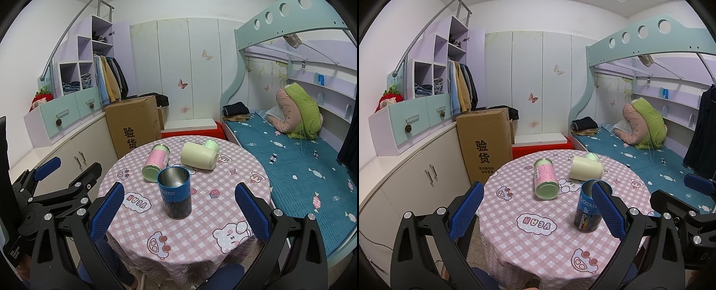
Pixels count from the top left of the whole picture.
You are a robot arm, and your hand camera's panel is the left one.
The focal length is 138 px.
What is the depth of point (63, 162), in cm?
64.5
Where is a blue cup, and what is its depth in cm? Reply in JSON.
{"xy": [176, 193], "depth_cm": 24.5}
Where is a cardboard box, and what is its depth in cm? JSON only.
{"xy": [133, 124], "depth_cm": 117.4}
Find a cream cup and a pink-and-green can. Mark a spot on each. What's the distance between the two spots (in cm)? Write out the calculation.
Cream cup: pixel (199, 156), depth: about 41.3 cm
Pink-and-green can: pixel (155, 162), depth: about 39.4 cm
Difference across the image: about 13.0 cm
Depth difference = 41.3 - 39.4 = 1.9 cm
Straight-line distance = sqrt(difference across the image^2 + depth difference^2) = sqrt(13.0^2 + 1.9^2) = 13.1 cm
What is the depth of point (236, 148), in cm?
53.3
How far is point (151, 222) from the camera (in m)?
0.284
